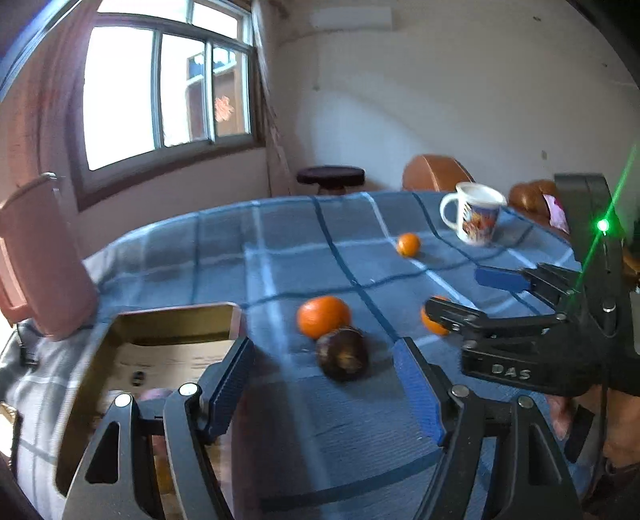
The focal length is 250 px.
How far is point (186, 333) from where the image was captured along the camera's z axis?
212mm

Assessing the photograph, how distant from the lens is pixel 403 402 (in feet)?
0.539

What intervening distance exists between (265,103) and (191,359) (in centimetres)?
243.4

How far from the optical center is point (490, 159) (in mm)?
1875

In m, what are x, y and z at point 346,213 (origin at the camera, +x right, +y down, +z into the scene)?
(0.041, -0.108, 0.414)

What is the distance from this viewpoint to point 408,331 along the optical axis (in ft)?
0.751

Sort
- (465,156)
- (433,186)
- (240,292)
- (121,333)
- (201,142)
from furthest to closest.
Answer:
1. (465,156)
2. (201,142)
3. (433,186)
4. (240,292)
5. (121,333)

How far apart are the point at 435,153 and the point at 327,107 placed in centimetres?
117.8

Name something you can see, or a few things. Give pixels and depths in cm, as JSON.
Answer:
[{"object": "large orange", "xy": [323, 315], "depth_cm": 20.4}, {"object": "dark brown fruit", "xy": [342, 353], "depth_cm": 17.8}]

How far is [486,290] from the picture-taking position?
276 mm

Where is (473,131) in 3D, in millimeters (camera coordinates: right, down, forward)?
(1497, -1430, 1790)

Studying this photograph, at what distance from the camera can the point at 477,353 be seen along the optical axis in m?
0.100

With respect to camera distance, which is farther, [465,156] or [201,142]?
[465,156]

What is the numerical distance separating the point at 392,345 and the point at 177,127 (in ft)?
5.682

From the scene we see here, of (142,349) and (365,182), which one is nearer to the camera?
(142,349)

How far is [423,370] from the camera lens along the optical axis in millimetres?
81

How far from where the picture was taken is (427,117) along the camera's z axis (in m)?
1.868

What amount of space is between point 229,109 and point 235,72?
42.0cm
